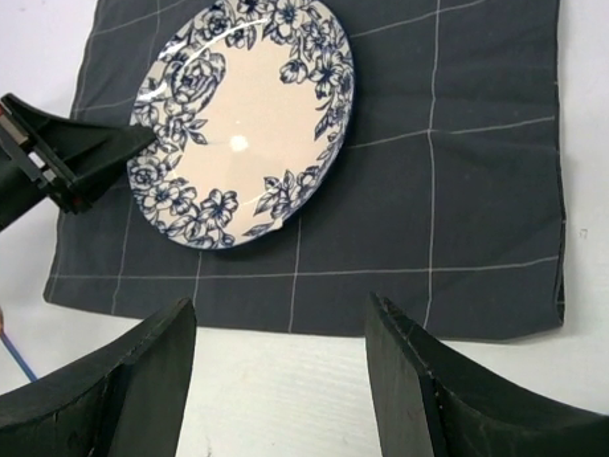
Is point (405, 7) located more distant from the camera compared to point (40, 118)? No.
what is the distance from camera to point (174, 172) minus the distance to point (573, 64) 15.0 centimeters.
How far back from point (501, 277) is point (245, 247) along the optical axis? 10.9 centimeters.
Looking at this photo, what's the depth of point (299, 325)? 36.0 centimeters.
Roughly how far is point (245, 247) from point (405, 7) in the actual scene? 20.6 centimeters.
